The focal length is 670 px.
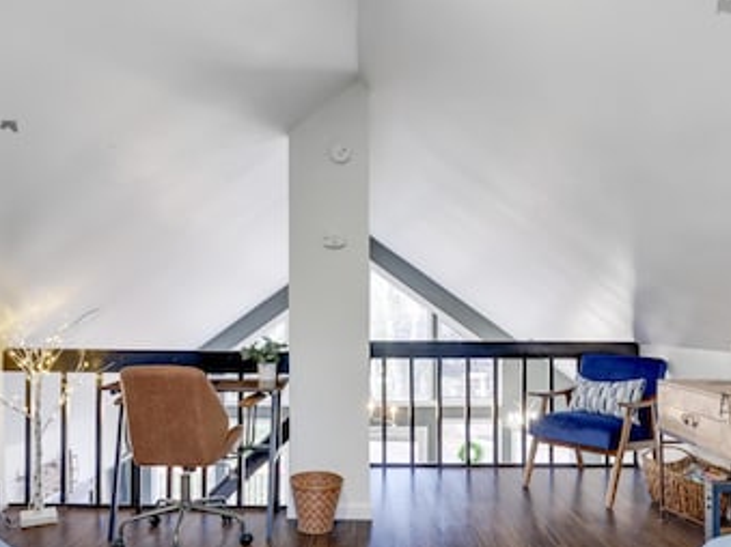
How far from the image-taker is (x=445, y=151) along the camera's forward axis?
4.35 meters

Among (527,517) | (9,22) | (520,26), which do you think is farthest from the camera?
(527,517)

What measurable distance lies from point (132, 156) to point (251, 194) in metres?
1.96

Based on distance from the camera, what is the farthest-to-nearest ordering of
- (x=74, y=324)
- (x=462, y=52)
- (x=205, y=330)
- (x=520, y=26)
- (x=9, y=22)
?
(x=205, y=330) → (x=74, y=324) → (x=462, y=52) → (x=520, y=26) → (x=9, y=22)

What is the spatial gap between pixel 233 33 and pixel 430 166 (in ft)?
7.23

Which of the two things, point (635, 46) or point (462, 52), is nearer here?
point (635, 46)

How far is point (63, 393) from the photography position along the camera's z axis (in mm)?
3935

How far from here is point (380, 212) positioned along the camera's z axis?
6.93 meters

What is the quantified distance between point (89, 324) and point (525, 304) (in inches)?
158

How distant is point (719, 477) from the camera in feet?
12.0

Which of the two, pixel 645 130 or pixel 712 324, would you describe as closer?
pixel 645 130

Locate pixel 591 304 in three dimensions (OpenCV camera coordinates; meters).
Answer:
(1.76, 0.25, 5.15)

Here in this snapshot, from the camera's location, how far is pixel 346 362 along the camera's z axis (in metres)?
3.75

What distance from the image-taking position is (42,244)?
11.3 ft

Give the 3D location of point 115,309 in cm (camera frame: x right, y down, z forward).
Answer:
(-204, 30, 546)

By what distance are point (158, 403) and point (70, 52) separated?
1.61 meters

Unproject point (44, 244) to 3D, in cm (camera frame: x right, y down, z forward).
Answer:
(-164, -14, 345)

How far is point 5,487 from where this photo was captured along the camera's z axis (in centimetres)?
532

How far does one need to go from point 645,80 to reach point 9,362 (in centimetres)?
388

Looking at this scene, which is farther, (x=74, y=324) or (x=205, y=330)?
(x=205, y=330)

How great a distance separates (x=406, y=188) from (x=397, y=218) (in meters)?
1.16

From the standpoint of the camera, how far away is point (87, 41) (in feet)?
7.66

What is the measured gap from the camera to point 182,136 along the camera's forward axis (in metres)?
3.48
